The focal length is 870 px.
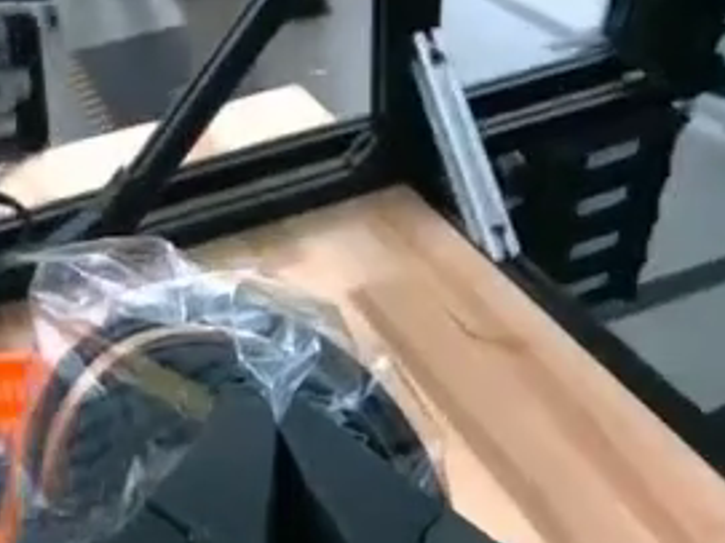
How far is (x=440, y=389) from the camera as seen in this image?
0.597 meters

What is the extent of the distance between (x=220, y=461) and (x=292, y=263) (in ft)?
2.152

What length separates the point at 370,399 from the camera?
0.373 ft

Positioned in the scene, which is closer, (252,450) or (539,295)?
(252,450)

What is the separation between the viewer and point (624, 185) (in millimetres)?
918

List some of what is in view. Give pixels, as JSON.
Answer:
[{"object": "clear-wrapped round dark packet", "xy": [161, 375]}]

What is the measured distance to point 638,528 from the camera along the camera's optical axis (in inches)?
19.48

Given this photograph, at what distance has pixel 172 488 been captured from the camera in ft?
0.250

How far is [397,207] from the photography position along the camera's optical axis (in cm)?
81.0

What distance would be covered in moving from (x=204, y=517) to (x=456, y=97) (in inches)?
26.08

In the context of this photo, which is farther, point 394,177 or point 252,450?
point 394,177

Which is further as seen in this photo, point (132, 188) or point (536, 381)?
point (132, 188)

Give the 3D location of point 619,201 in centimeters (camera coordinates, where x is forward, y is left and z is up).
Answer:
(92.4, -24.7, 6.8)

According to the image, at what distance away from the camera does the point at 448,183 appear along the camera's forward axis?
0.773 meters

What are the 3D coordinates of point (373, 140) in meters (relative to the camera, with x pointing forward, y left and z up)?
(0.768, -0.005, 0.113)

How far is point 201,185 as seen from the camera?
30.74 inches

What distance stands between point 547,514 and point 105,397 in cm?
42.9
